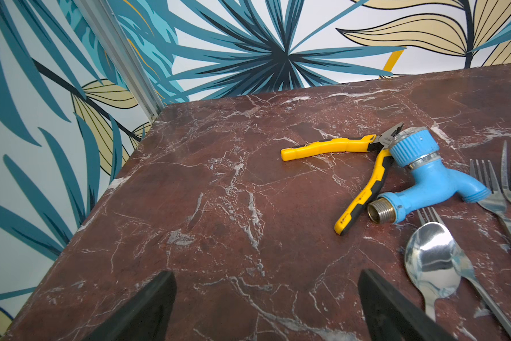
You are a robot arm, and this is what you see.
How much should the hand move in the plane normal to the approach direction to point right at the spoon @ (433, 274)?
Right: 13.1 cm, down: 4.9 cm.

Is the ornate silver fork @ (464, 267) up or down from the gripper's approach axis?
Down.

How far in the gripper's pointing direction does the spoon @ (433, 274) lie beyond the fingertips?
About 3.6 cm.

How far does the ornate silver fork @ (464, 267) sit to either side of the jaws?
Right: 15.8 cm.

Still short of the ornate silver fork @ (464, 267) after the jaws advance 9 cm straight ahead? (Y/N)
N.

